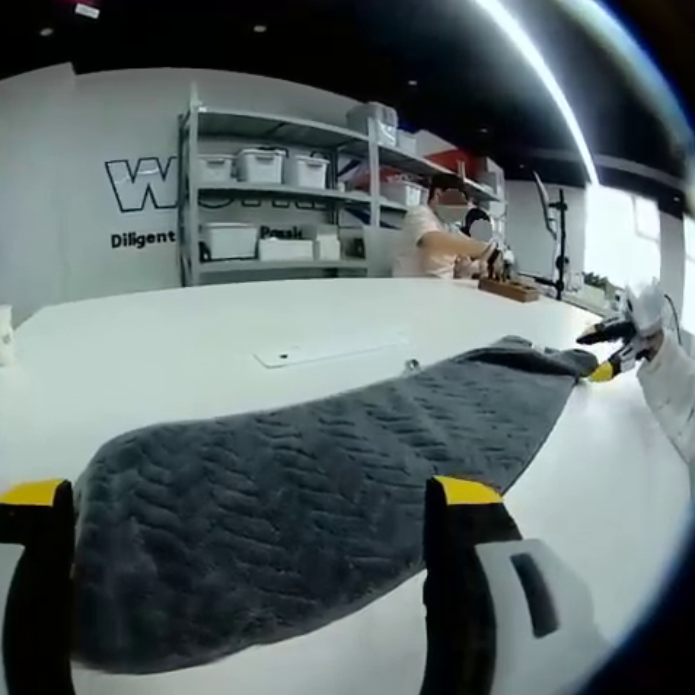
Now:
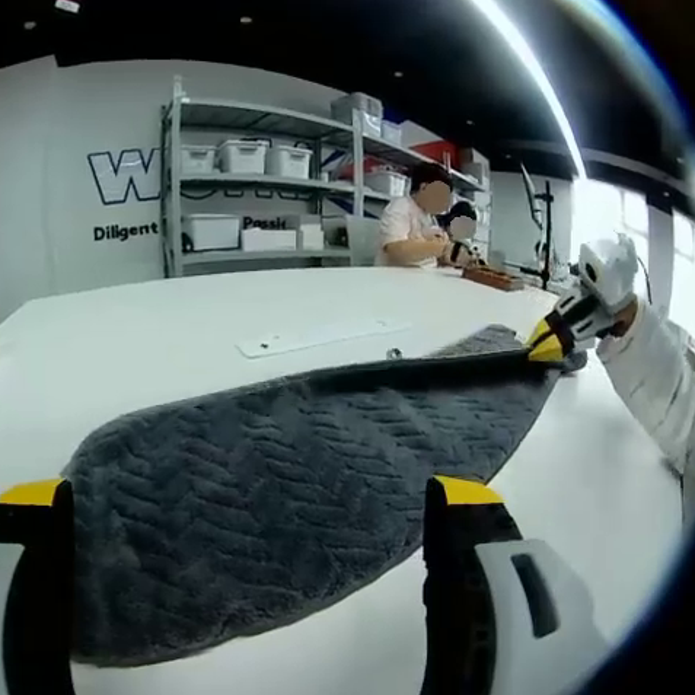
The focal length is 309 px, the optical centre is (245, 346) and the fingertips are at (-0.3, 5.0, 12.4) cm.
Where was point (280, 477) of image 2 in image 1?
[301, 486]
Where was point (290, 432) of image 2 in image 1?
[311, 442]
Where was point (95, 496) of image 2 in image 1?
[114, 502]
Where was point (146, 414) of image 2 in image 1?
[167, 423]
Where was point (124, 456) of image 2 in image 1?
[143, 464]
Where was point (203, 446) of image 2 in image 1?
[223, 455]
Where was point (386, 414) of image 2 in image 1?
[405, 424]
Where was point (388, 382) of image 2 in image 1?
[407, 393]
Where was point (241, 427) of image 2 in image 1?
[261, 437]
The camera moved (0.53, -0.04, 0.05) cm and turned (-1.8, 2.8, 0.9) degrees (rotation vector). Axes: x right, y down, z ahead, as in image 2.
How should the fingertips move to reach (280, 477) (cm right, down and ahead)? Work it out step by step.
Match in image 1: (301, 486)
Lens distortion: small
Without the rotation = (301, 486) rotated by (1.8, -2.8, -0.9) degrees = (287, 473)
Parallax in x = 287 - 280 = 7 px, too small to triangulate
Depth by eye ≈ 17.8 cm
Right of the camera ≈ 2.1 cm
Down from the camera ≈ 8.1 cm
From the fingertips = (right, down, depth) - fingertips = (2.1, 8.1, 17.8) - (-0.3, 5.0, 12.4) = (2.4, 3.1, 5.4) cm
Between the fingers? no
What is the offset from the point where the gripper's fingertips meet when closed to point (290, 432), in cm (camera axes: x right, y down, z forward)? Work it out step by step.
Match in image 1: (311, 442)
Lens distortion: small
Without the rotation = (311, 442) rotated by (1.8, -2.8, -0.9) degrees = (296, 430)
Parallax in x = 296 - 290 = 6 px, too small to triangulate
Depth by eye ≈ 21.4 cm
Right of the camera ≈ 3.2 cm
Down from the camera ≈ 6.1 cm
From the fingertips = (right, down, depth) - fingertips = (3.2, 6.1, 21.4) - (-0.3, 5.0, 12.4) = (3.5, 1.1, 9.0) cm
Between the fingers? no
